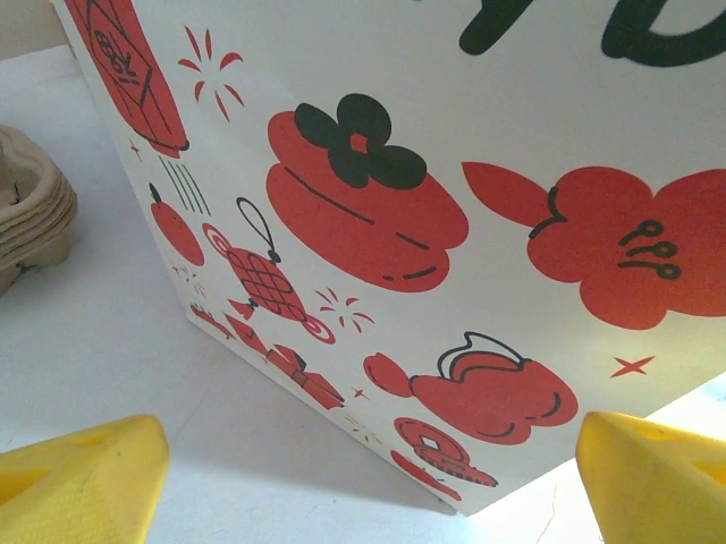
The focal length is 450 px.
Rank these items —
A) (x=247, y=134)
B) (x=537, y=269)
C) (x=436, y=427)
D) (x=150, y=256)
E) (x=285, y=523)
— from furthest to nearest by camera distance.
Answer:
(x=150, y=256)
(x=285, y=523)
(x=436, y=427)
(x=247, y=134)
(x=537, y=269)

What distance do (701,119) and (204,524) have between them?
255mm

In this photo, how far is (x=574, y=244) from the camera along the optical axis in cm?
9.0

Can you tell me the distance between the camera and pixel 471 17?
0.072 meters

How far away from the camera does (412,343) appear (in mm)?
149

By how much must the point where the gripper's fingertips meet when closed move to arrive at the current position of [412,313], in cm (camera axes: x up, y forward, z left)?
(2.2, 4.4, -1.3)

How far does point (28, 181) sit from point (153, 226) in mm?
136

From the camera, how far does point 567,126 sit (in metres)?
0.075

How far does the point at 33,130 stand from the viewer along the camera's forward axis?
0.394 m

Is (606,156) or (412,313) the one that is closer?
(606,156)

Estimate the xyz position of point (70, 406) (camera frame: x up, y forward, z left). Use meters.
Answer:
(-0.078, 0.253, 0.168)

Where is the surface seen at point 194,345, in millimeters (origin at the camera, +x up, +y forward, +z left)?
(-47, 283, 107)

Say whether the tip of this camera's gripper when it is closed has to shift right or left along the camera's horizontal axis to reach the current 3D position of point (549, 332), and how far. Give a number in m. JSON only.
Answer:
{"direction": "right", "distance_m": 0.044}

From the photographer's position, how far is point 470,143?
0.088m

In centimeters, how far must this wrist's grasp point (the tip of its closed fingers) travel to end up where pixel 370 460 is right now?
17.1

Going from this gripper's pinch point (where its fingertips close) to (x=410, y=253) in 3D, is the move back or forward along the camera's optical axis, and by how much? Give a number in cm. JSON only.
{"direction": "forward", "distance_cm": 2.6}

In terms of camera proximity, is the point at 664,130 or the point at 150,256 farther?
the point at 150,256

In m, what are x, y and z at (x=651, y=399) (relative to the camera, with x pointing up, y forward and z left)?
(-0.031, 0.106, -0.069)

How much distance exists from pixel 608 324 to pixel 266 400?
0.695 ft

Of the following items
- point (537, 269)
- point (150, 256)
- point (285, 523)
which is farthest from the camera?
point (150, 256)

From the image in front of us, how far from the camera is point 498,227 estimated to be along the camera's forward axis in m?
0.098

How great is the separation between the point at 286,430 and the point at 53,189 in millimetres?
202

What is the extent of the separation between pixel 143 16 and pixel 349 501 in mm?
230

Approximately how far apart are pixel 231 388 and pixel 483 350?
18.5cm

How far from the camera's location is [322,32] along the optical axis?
9.0 centimetres

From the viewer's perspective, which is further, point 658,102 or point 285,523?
point 285,523

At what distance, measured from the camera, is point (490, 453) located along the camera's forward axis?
172mm
